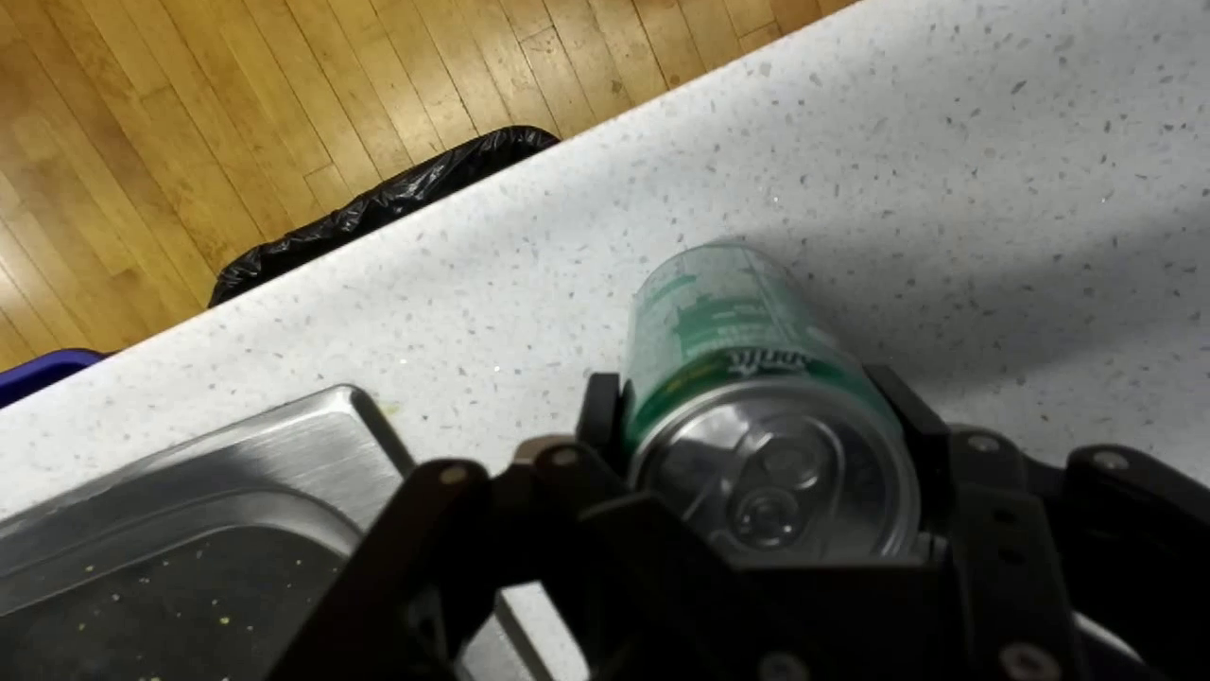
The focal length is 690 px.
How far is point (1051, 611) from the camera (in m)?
0.076
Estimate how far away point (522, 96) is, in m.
1.028
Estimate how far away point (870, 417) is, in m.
0.123
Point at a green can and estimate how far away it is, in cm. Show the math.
Pixel: (769, 415)
Endpoints: (625, 402), (888, 402)
Size in pixels = 888 - 625 = 263 px
Real size: about 4.9 cm
Distance from the camera = focal length * real size / size in pixels = 690 * 4.9 / 263 = 12.9 cm
